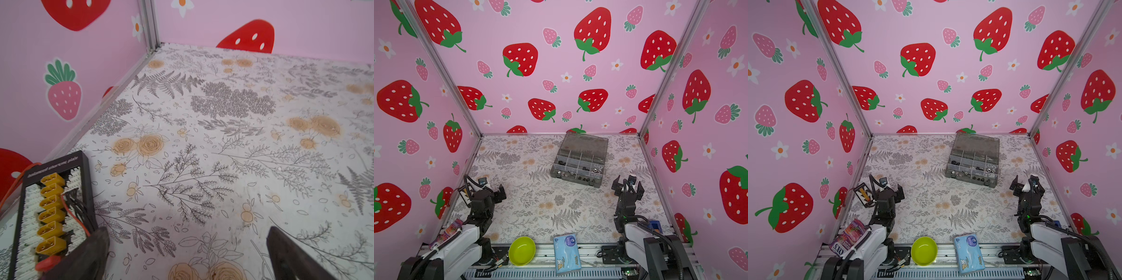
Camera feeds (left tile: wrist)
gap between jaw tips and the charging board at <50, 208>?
It measures 16.8 cm.
